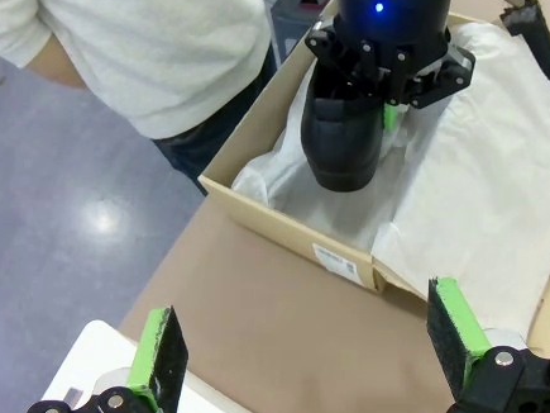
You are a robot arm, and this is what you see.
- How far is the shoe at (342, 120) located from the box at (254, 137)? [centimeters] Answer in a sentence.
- The real-world distance between the shoe at (342, 120) and the box at (254, 137) is approximately 22.1 cm.
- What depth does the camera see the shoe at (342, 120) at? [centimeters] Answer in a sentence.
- The depth of the shoe at (342, 120) is 34.9 cm.
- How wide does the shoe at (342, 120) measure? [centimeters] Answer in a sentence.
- Edge to edge, the shoe at (342, 120) spans 6.6 cm.
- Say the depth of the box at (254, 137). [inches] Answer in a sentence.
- The box at (254, 137) has a depth from the camera of 21.8 in.
